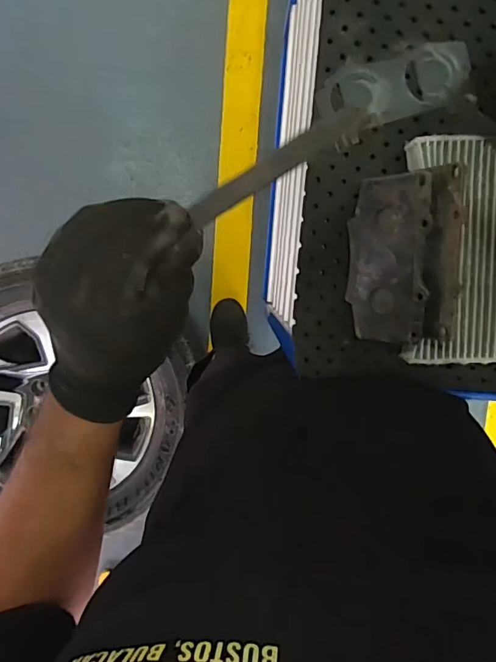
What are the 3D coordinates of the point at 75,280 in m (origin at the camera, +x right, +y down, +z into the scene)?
(-0.088, -0.026, 0.240)

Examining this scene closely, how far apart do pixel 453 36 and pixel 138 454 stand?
3.480 feet

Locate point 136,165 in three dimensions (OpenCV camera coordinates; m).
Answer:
(-0.328, -0.485, 1.371)

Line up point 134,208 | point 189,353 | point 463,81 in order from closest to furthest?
point 134,208
point 463,81
point 189,353

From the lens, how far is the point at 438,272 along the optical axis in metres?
0.365

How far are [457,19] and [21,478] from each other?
0.500 m

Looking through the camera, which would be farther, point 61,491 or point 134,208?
point 61,491

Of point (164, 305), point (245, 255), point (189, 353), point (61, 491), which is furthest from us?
point (245, 255)

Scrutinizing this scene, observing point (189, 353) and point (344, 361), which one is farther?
point (189, 353)

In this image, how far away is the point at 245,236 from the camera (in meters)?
1.359

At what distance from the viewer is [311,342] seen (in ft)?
1.390

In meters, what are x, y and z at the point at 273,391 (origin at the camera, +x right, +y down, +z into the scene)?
(0.028, 0.067, 0.513)

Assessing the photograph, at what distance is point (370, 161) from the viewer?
410 millimetres

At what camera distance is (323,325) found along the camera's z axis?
422 mm

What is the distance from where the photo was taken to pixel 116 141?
1372 millimetres

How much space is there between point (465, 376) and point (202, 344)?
3.297ft

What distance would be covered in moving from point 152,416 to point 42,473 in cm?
87.3

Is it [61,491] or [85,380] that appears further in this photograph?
[61,491]

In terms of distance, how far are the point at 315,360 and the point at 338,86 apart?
0.237 metres

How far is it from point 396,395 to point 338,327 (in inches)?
3.42

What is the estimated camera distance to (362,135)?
40.6cm

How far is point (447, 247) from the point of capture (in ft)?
1.174

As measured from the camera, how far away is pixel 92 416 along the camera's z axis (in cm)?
30.7
